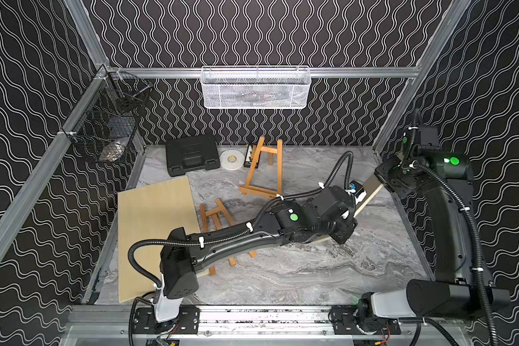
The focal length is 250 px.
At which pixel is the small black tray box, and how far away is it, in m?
(246, 163), 1.143 m
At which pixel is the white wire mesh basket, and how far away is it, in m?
(268, 85), 0.611 m
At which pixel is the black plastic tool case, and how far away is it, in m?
(183, 155), 1.120 m
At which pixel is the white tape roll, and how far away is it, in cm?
(230, 159), 117.9 cm
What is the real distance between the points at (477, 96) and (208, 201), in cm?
95.0
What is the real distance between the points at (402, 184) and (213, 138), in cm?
83.4
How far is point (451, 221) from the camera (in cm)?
43.0
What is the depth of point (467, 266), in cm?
40.2
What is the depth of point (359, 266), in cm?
87.0
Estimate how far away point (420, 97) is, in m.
0.966
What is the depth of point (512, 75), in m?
0.612
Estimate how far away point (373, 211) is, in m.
1.009
